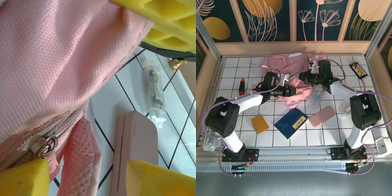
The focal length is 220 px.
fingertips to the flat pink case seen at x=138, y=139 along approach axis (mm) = 176
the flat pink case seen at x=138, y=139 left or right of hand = right
